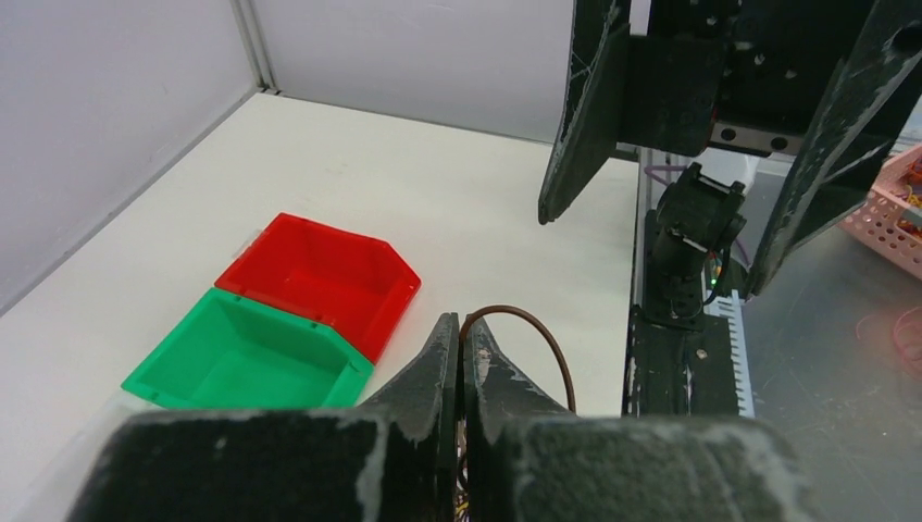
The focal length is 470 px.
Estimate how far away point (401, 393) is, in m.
0.084
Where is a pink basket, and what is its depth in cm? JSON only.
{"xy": [872, 220], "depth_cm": 62.3}
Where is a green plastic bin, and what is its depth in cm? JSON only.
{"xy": [245, 356], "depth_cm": 51.1}
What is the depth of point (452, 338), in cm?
11.6
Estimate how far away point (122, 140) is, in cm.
66.7
